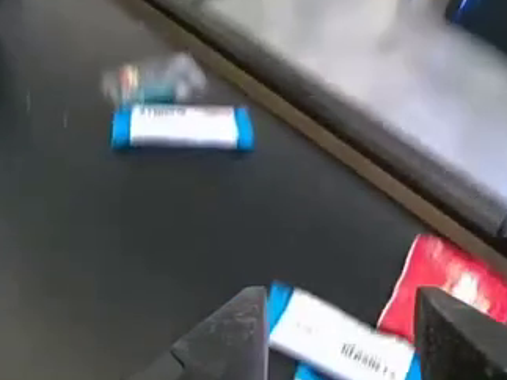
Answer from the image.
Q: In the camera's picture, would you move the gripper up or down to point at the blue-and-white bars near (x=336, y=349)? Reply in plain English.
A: I'd say down.
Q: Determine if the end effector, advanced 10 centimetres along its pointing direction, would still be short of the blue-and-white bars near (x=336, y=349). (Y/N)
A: Y
